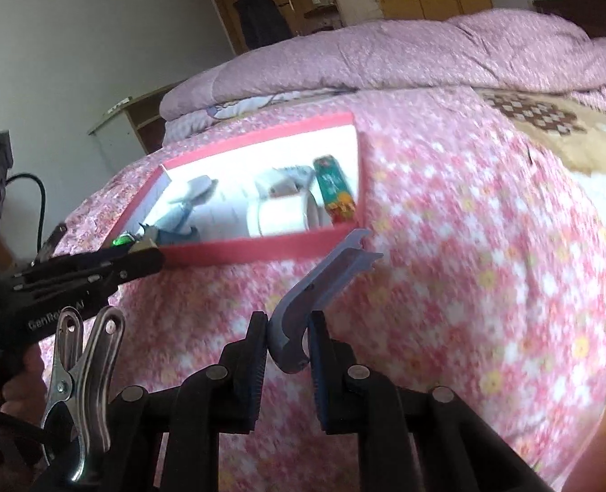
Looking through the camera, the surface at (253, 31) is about 2560 millimeters away.
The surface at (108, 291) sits 125 millimeters from the camera.
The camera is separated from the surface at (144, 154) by 1329 millimeters.
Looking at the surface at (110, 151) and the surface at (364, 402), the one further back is the surface at (110, 151).
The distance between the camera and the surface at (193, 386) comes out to 68 millimeters.
